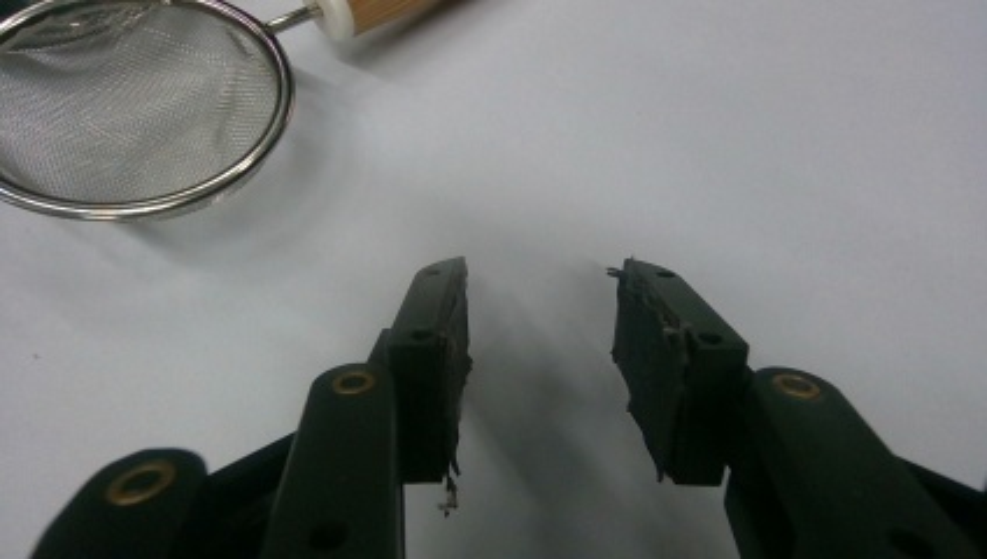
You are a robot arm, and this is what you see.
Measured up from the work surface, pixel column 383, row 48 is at 0.0 inches.
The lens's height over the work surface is 4.5 inches.
